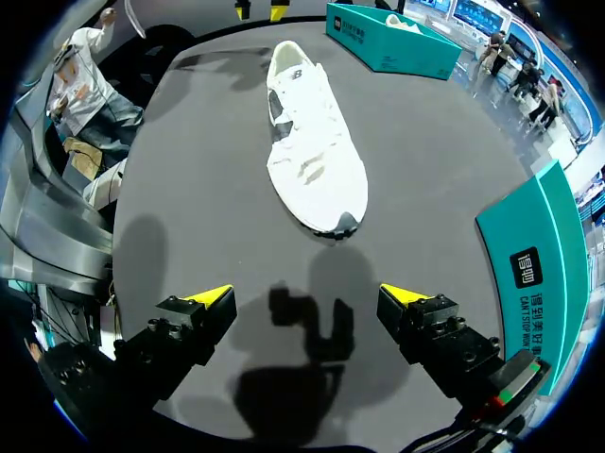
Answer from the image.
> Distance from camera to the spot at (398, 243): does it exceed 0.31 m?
no
